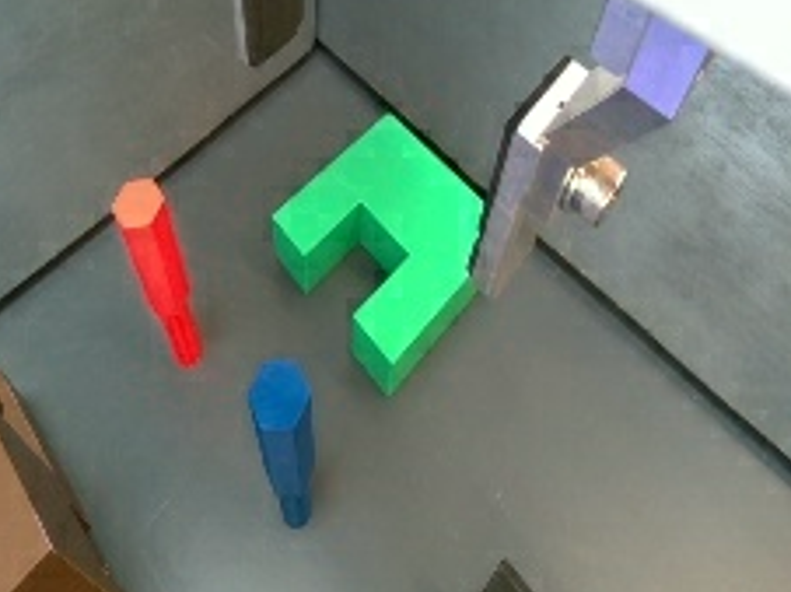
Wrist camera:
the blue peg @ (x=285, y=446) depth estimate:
20 centimeters.
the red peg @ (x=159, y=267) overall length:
10 centimeters.
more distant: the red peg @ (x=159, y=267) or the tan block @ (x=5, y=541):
The red peg.
